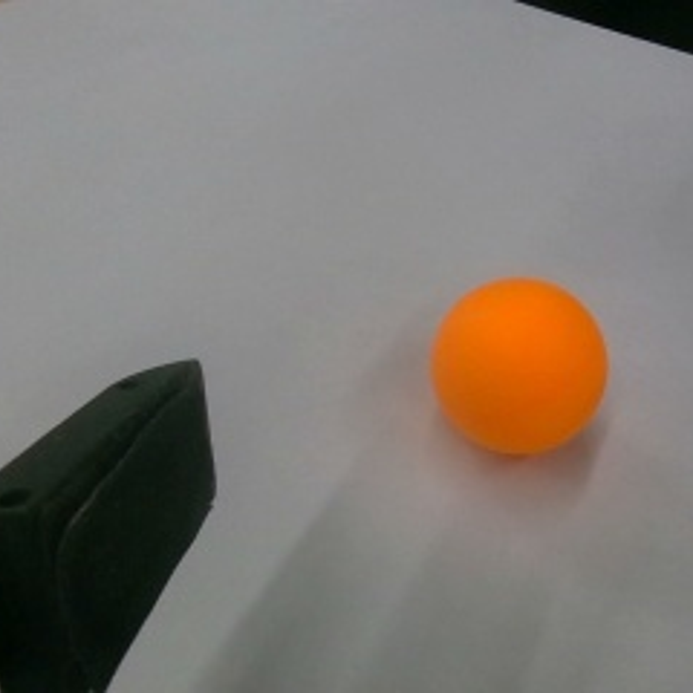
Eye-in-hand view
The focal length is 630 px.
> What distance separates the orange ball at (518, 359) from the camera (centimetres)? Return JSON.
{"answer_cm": 12.7}
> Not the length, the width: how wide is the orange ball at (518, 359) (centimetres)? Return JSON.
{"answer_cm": 3.7}
